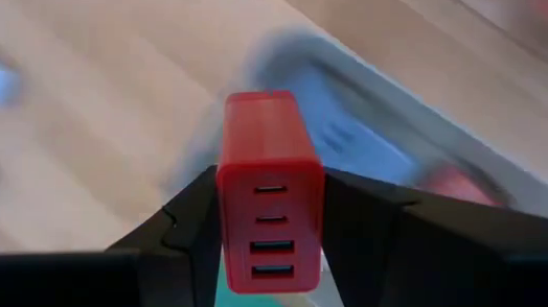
Input: What's the minimum gripper opening that fits around the glossy red USB charger block near [271, 175]?
Options: 1 centimetre | 9 centimetres | 5 centimetres | 3 centimetres
Output: 3 centimetres
Input: What would a ruler say the glossy red USB charger block near [271, 175] is, lengthwise?
Options: 4 centimetres | 7 centimetres
Output: 7 centimetres
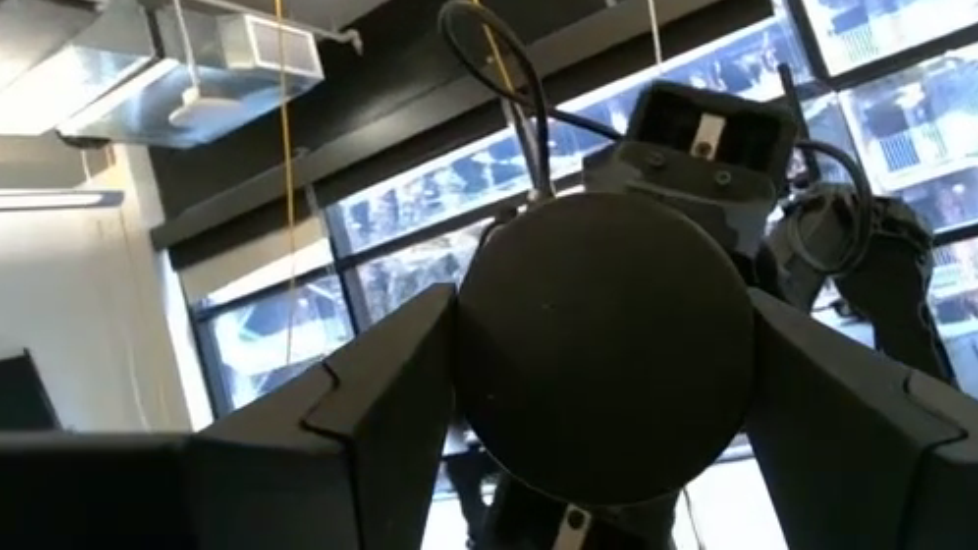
Input: What's the minimum gripper opening that fits around the dark disc near [607, 311]?
Options: 6 centimetres | 3 centimetres | 2 centimetres | 4 centimetres
Output: 4 centimetres
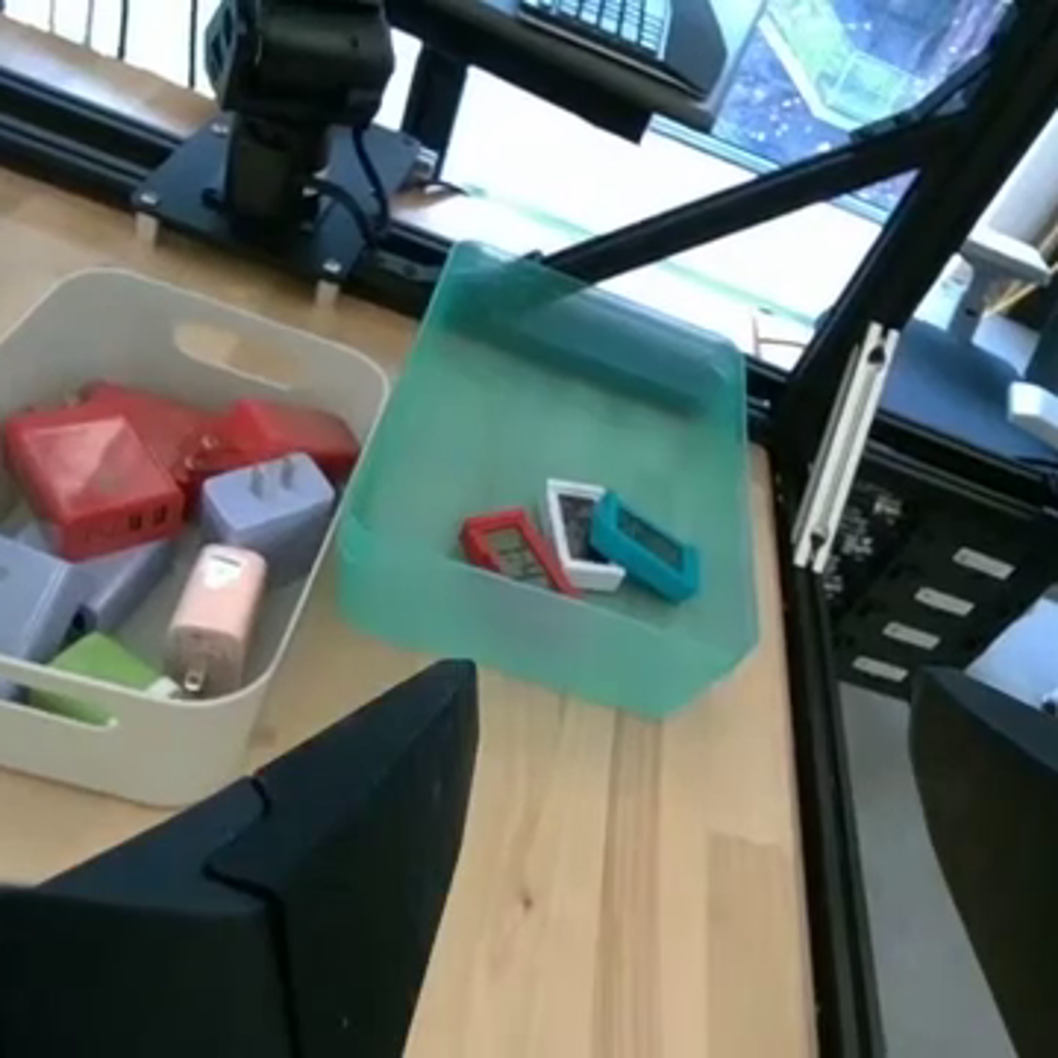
Input: What's the minimum gripper opening that fits around the red plug adapter near [101, 486]?
Options: 8 centimetres | 3 centimetres | 5 centimetres
Output: 5 centimetres
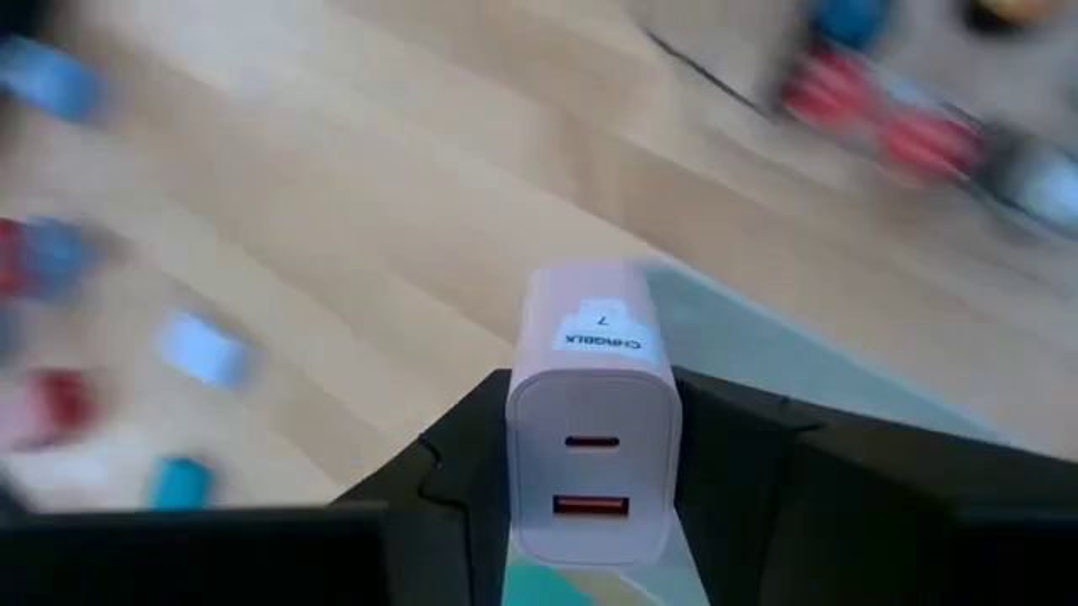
Input: What's the minimum gripper opening that fits around the small white charger block near [593, 406]?
Options: 8 centimetres | 3 centimetres | 6 centimetres | 4 centimetres
Output: 3 centimetres
